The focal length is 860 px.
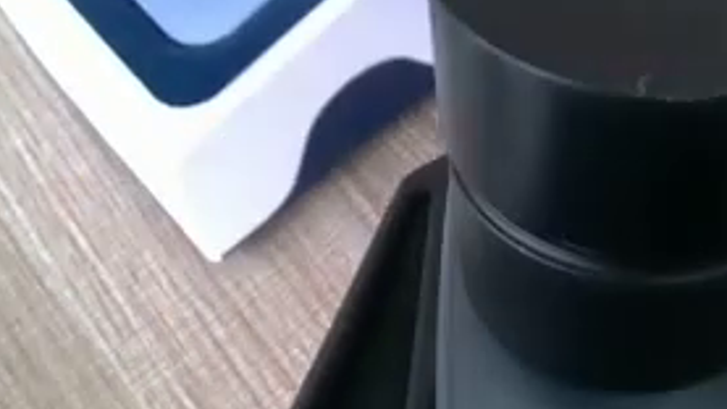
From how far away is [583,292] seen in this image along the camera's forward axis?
6.7cm

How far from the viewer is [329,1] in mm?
206

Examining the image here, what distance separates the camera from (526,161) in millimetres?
61

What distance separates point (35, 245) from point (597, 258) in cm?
21.8

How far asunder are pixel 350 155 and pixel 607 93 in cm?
19.4

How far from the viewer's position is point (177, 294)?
0.792ft

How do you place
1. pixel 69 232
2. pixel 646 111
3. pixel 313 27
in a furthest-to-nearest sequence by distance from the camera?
pixel 69 232
pixel 313 27
pixel 646 111

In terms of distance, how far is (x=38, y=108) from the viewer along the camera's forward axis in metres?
0.274

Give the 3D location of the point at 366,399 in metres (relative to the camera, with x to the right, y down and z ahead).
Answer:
(0.001, 0.020, 0.090)

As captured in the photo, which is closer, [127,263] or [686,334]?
[686,334]

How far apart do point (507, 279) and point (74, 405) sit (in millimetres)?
190

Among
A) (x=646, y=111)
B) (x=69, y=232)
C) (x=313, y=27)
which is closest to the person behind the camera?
(x=646, y=111)

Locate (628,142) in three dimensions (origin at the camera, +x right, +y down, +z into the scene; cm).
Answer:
(1.8, -0.4, 5.5)

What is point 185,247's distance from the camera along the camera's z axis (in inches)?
9.67

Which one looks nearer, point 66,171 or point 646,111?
point 646,111

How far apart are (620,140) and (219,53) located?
0.159m

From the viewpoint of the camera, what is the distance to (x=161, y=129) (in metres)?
0.202

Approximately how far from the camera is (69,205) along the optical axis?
0.848ft

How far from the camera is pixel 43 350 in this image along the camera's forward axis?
24.3 centimetres

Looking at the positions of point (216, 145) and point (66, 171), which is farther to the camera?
point (66, 171)

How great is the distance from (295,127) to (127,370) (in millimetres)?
78

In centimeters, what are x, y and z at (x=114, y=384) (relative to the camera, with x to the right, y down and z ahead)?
(-6.3, 4.7, 23.5)

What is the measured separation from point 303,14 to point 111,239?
0.293 feet
